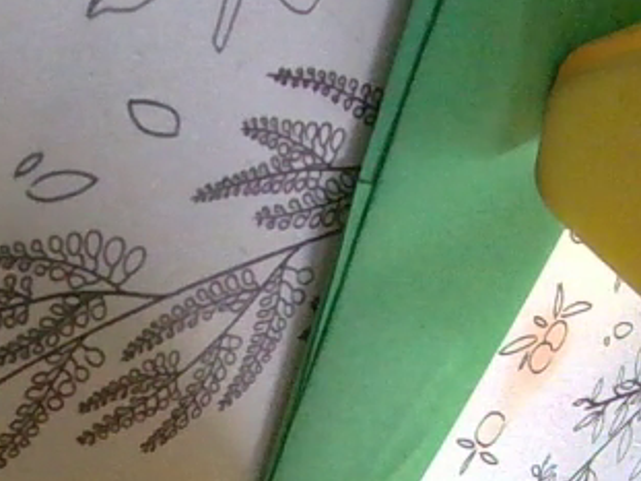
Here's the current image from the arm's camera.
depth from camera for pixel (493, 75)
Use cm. Estimated at 9.3cm.
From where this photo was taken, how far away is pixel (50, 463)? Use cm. The depth is 7.3cm.
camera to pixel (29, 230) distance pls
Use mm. Roughly 66mm.
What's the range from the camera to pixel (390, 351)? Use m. Estimated at 0.097m.
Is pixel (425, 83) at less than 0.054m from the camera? no
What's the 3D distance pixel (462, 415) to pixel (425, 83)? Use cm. They're about 4.8cm apart.
